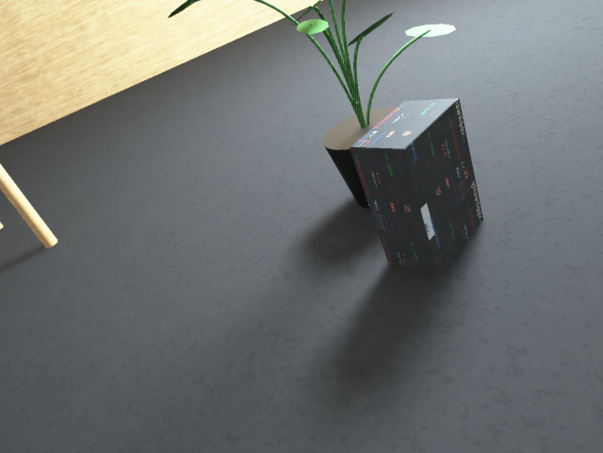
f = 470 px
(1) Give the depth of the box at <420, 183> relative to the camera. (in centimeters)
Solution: 46.1 centimeters
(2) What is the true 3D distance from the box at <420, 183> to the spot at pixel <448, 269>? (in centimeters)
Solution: 10.9 centimeters
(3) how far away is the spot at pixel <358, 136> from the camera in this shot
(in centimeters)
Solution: 61.8 centimeters
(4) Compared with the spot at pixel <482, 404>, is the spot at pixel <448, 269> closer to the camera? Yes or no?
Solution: no
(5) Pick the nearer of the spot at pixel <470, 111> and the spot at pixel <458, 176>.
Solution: the spot at pixel <458, 176>
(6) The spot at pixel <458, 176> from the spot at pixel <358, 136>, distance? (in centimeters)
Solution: 15.8 centimeters
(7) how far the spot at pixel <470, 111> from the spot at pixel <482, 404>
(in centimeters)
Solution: 55.4 centimeters
